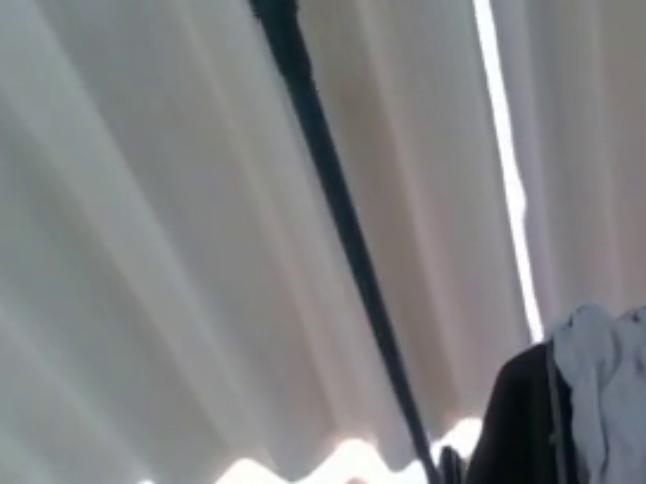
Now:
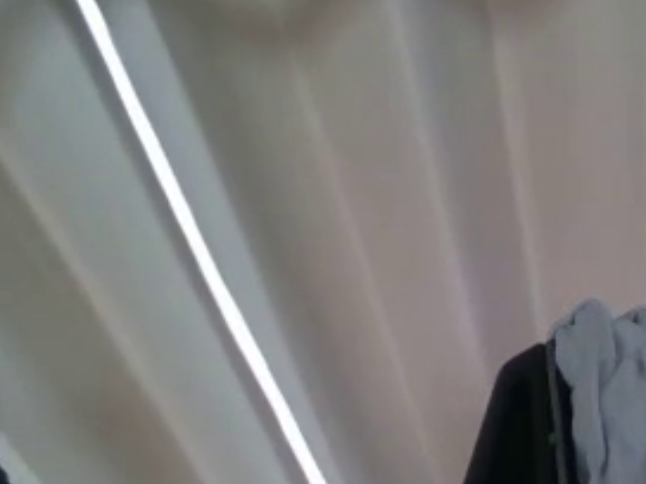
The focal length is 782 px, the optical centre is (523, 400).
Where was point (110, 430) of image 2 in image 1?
[347, 120]
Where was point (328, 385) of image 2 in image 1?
[544, 92]
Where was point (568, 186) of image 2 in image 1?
out of view
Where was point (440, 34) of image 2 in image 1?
out of view
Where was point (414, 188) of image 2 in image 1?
out of view
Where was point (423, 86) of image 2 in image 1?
out of view
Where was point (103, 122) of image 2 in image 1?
out of view
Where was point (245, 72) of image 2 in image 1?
out of view
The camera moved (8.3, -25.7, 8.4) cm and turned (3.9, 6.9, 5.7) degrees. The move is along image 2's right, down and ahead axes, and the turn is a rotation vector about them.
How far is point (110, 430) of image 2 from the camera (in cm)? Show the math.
In image 1: (347, 120)
Lens distortion: small
With the camera's turn undone = (347, 120) rotated by (-3.9, -6.9, -5.7) degrees = (225, 193)
Shift in y = 193 - 430 = -237 px
Pixels from centre = 193 - 400 = -207 px
Depth = (focal length * move down - pixels from centre * move ahead) / shift = (782 * (-25.7) - (-207) * 8.4) / (-237) = (-20097.4 - (-1738.8)) / (-237) = -18358.6 / (-237) = 77.5 cm
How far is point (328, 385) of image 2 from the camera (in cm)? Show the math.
In image 1: (544, 92)
Lens distortion: small
With the camera's turn undone = (544, 92) rotated by (-3.9, -6.9, -5.7) degrees = (423, 154)
Shift in y = 154 - 385 = -231 px
Pixels from centre = 154 - 400 = -246 px
Depth = (focal length * move down - pixels from centre * move ahead) / shift = (782 * (-25.7) - (-246) * 8.4) / (-231) = (-20097.4 - (-2066.4)) / (-231) = -18031 / (-231) = 78.1 cm
